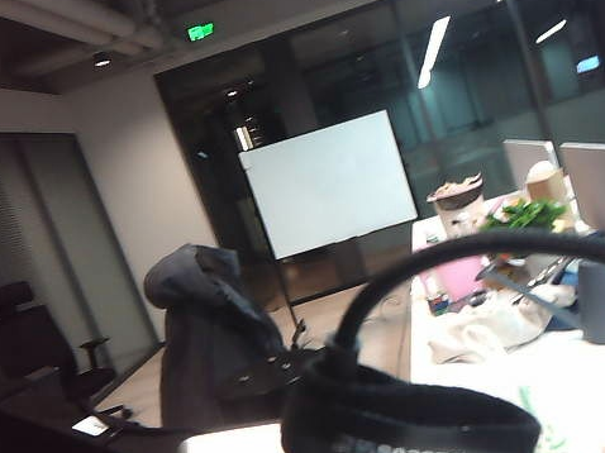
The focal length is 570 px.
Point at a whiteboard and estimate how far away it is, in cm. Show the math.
Location: (329, 186)
Edges: (258, 206), (401, 164)
Size in pixels = sqrt((401 - 258)^2 + (206 - 164)^2) = 149 px
Physical size: about 118.8 cm
Depth = focal length * physical size / size in pixels = 570 * 118.8 / 149 = 454.5 cm
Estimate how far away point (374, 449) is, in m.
0.090
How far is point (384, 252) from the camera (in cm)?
533.7
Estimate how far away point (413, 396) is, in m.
0.093
